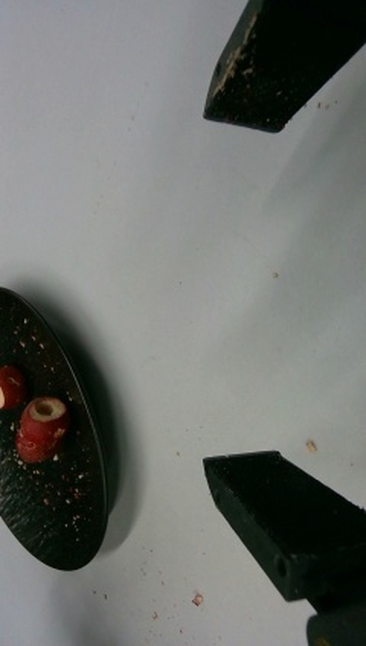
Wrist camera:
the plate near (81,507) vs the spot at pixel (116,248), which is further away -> The plate near (81,507).
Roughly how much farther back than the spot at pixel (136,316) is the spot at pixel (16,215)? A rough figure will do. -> Approx. 6 cm.
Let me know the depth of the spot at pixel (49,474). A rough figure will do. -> Approx. 25 cm.
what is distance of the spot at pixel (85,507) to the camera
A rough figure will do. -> Approx. 21 cm.
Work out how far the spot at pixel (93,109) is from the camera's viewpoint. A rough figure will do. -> Approx. 17 cm.
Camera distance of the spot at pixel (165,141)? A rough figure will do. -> Approx. 15 cm.
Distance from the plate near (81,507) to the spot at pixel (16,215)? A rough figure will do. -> Approx. 21 cm.
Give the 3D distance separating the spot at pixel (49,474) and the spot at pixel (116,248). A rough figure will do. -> Approx. 18 cm.
